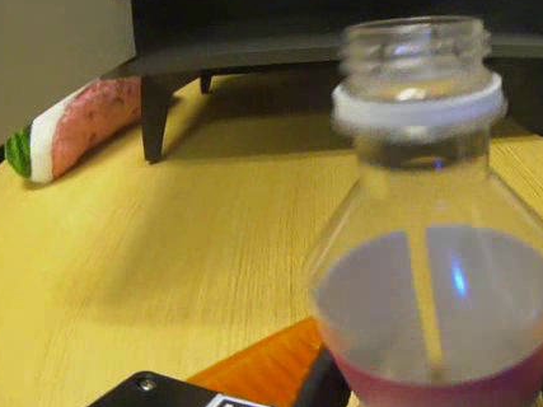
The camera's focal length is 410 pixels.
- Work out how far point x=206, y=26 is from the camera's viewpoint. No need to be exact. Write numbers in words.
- fifty centimetres
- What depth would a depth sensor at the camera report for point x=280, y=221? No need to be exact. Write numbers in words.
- thirty-two centimetres
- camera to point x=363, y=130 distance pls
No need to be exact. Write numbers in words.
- seven centimetres
